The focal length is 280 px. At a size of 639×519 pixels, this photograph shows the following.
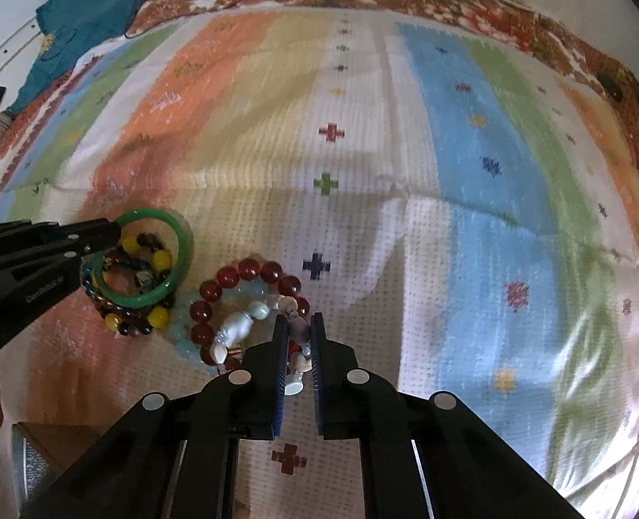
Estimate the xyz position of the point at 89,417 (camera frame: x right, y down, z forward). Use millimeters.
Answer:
(-164, 116, 125)

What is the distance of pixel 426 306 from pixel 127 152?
0.940ft

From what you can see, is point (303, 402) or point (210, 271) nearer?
point (303, 402)

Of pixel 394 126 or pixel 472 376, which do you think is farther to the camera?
pixel 394 126

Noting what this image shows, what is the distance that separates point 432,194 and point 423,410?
6.07 inches

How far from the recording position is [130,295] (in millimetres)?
162

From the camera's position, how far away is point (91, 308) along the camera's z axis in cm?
15.7

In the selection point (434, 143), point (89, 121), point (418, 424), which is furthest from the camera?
point (89, 121)

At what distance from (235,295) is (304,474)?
0.366 feet

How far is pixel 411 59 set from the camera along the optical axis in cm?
26.2

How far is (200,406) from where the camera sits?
6.0cm

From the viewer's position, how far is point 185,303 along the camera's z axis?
16.0 centimetres

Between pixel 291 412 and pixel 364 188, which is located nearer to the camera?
pixel 291 412

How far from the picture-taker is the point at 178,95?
0.786ft

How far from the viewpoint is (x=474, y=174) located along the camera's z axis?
0.19 m

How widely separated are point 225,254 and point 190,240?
30mm

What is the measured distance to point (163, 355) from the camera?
147 mm

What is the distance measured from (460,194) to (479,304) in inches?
3.22

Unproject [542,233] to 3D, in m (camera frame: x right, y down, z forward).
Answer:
(0.182, -0.020, 0.173)

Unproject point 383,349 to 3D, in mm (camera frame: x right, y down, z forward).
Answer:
(35, 49, 144)

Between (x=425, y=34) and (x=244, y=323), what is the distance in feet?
1.54

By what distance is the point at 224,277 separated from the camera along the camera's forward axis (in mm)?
150

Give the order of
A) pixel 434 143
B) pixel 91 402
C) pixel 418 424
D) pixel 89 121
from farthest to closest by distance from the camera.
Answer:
pixel 89 121
pixel 434 143
pixel 91 402
pixel 418 424
